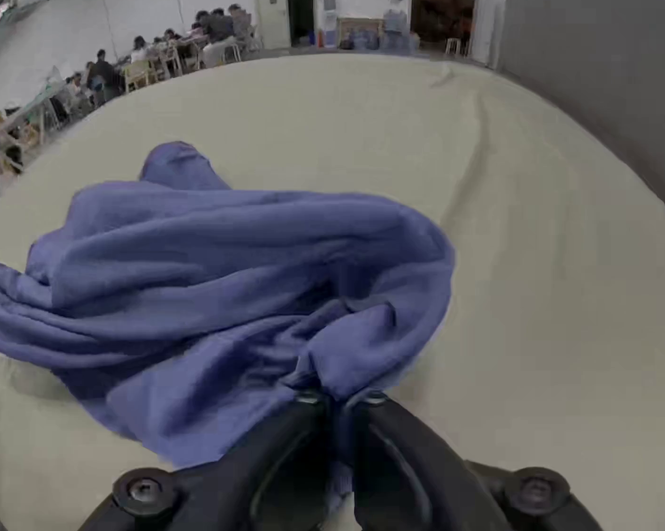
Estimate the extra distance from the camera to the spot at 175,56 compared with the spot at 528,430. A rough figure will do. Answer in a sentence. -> The spot at 175,56 is 3.23 metres farther back.
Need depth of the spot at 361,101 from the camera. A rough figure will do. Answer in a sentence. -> The camera is 0.41 metres from the spot at 361,101.
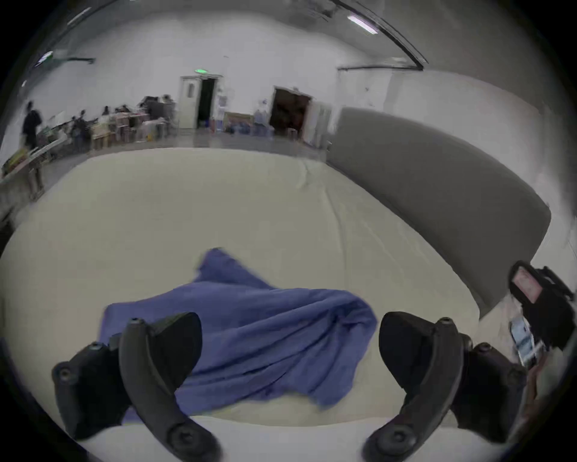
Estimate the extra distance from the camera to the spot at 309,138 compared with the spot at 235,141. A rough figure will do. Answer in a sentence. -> The spot at 309,138 is 1.90 metres farther back.
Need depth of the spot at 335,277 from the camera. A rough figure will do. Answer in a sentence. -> The camera is 0.35 metres from the spot at 335,277.
